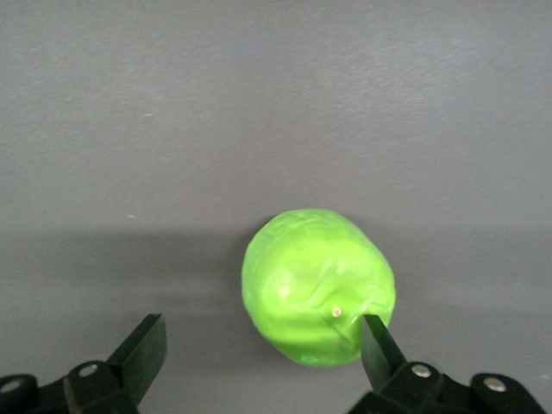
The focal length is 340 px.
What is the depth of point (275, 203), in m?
0.203
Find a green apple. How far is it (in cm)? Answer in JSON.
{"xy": [315, 275], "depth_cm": 13.9}
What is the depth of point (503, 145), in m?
0.201
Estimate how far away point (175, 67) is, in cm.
19.6
